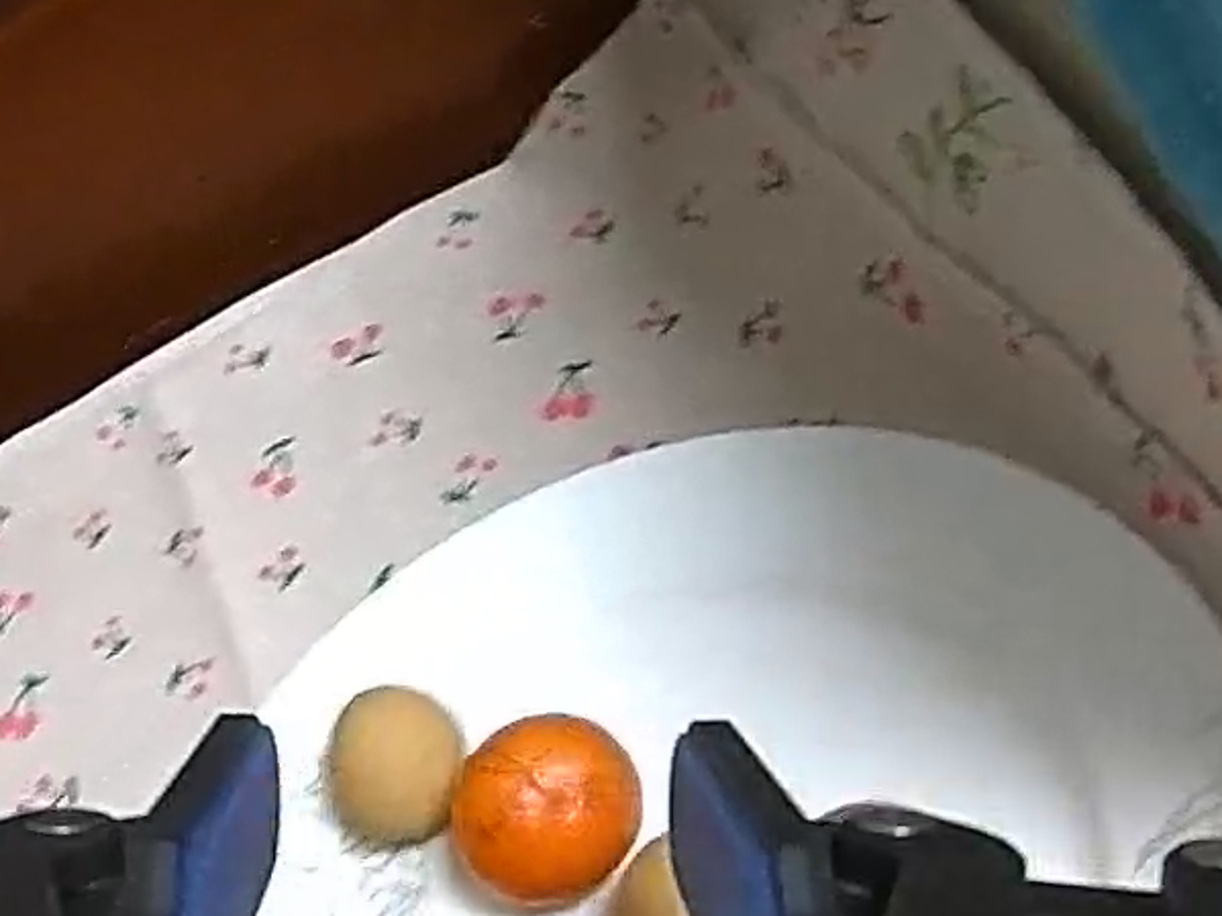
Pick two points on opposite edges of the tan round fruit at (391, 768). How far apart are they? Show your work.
Real size ≈ 2.9 cm
Edge pixels: (374, 841), (410, 690)
Apparent size = √((410 − 374)² + (841 − 690)²) = 155 px
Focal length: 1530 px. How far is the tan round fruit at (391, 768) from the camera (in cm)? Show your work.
Depth = focal length × real size ÷ apparent size = 1530 × 2.9 ÷ 155 = 28.6 cm
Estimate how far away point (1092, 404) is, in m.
0.252
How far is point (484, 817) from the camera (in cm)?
25.0
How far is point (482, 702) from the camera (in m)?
0.294
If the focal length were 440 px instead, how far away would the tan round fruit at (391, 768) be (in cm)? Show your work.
Depth = focal length × real size ÷ apparent size = 440 × 2.9 ÷ 155 = 8.2 cm
